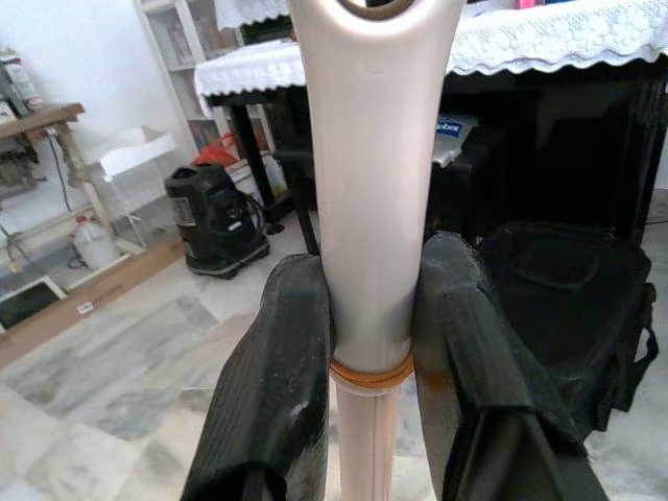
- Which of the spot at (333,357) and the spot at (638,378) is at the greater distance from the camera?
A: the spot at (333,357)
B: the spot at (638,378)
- B
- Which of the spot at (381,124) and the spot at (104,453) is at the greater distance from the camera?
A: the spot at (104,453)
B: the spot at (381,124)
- A
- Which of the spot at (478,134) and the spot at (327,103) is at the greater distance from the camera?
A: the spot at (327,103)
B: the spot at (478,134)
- B
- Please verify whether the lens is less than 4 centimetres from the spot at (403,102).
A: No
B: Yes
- A
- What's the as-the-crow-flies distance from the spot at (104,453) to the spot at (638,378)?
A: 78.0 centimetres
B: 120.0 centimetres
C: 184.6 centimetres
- B
